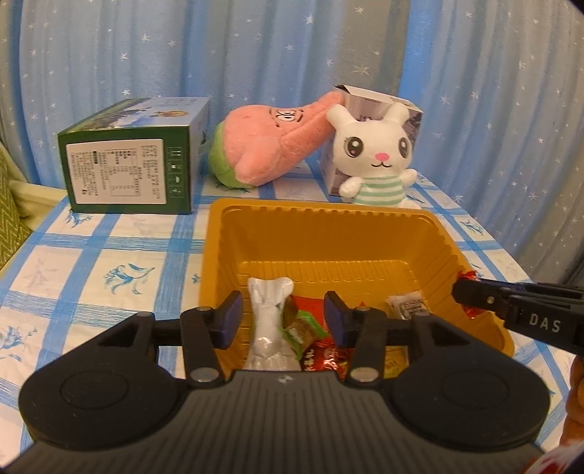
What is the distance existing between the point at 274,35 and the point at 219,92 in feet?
0.659

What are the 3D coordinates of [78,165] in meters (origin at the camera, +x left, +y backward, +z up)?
(0.287, -0.291, 0.091)

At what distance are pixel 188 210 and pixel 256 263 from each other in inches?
5.37

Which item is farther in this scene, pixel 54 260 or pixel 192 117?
pixel 192 117

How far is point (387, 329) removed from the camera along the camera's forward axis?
0.285 feet

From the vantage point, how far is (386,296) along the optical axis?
0.291 metres

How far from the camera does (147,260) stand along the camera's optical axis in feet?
0.942

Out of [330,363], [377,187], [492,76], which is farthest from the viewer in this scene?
[492,76]

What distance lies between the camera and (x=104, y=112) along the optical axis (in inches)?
14.08

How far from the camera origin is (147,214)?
354 millimetres

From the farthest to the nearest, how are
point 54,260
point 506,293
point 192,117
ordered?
point 192,117, point 54,260, point 506,293

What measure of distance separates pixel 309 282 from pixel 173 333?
0.716ft

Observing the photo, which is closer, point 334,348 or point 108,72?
point 334,348

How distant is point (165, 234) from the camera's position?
1.073 feet

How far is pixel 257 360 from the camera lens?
7.72 inches

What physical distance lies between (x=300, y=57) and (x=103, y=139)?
1.664ft

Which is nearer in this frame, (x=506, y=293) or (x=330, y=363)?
(x=506, y=293)

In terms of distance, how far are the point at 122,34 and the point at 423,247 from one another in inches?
33.09

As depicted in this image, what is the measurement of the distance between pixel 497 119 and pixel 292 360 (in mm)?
794

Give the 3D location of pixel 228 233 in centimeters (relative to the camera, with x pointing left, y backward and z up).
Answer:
(5.7, -26.9, -0.3)

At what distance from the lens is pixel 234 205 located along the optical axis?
0.271 metres

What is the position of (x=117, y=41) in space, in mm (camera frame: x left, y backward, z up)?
(457, -500, 519)

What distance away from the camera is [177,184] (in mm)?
340
